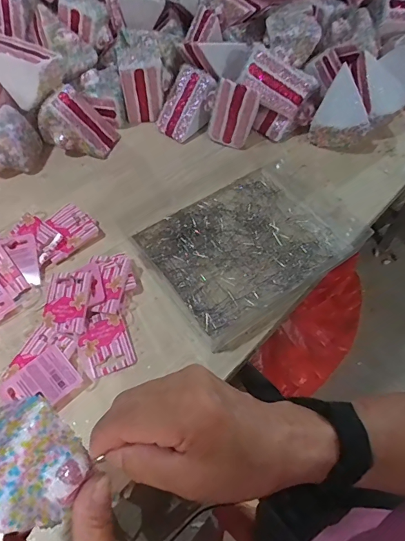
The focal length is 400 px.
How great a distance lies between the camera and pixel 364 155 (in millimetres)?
602

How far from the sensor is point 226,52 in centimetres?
52.4

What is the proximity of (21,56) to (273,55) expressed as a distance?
1.006 feet

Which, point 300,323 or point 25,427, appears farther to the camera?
point 300,323

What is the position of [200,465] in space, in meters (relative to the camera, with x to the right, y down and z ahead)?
(-0.001, 0.100, 0.205)

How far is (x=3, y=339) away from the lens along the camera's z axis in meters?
0.392

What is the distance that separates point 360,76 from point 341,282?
35.29 inches

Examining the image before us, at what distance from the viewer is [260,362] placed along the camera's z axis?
3.721 ft

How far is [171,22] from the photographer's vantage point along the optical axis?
2.024ft

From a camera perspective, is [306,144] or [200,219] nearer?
[200,219]

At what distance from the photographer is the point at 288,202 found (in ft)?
1.640

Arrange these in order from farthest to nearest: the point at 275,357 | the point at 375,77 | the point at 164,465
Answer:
the point at 275,357 → the point at 375,77 → the point at 164,465

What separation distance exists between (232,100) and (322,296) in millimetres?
822

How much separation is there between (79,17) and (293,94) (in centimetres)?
30.4

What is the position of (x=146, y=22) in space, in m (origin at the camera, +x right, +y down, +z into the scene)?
(-0.085, -0.377, 0.606)

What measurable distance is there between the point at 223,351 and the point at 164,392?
7.37 inches

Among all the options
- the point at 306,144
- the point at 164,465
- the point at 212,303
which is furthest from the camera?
the point at 306,144

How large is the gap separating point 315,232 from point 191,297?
178 mm

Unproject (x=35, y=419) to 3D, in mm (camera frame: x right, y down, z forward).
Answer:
(-93, 82, 221)

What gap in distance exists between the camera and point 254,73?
19.73 inches

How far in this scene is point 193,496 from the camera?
0.211 m

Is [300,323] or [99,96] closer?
[99,96]

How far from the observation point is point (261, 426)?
222 millimetres
